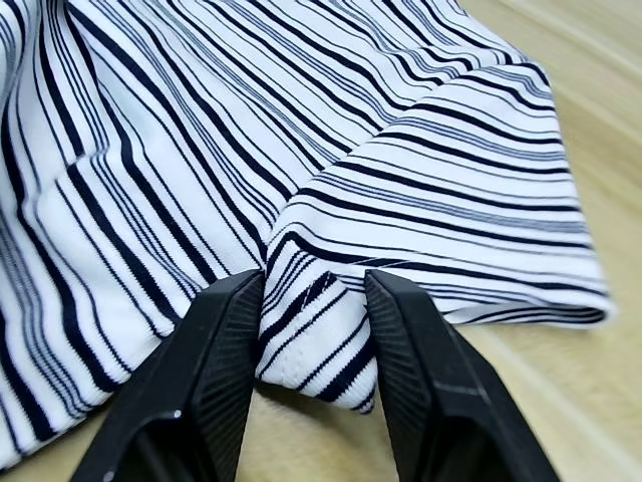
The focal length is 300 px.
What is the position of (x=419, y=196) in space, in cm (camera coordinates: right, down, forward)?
(3.7, -2.3, 11.3)

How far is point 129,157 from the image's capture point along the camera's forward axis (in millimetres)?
116

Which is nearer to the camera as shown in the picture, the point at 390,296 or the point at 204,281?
the point at 390,296

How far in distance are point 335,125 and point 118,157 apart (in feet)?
0.290

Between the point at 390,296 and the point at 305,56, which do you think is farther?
the point at 305,56

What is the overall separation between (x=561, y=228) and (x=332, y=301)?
0.091 meters

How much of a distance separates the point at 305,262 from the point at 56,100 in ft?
0.409

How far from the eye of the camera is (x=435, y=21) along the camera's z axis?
0.552 ft

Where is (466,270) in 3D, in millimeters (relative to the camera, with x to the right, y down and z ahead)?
(49, 4, 102)

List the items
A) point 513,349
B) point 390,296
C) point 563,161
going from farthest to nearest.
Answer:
point 563,161 → point 513,349 → point 390,296

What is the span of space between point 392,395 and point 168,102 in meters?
0.143

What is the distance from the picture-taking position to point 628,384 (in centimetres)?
9.4

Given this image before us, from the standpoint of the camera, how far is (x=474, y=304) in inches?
3.90

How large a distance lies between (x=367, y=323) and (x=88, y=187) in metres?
0.106

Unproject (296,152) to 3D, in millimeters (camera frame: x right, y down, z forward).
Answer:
(-11, -46, 132)

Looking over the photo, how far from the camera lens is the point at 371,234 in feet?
0.347

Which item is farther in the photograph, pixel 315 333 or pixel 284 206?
pixel 284 206

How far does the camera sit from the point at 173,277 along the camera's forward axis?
0.326 ft

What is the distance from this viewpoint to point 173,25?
0.157m

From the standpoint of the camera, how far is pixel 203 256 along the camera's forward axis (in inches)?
4.08

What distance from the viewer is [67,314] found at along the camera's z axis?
0.290 ft

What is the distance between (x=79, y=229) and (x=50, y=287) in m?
0.020

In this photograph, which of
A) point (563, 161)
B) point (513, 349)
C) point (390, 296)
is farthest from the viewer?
point (563, 161)
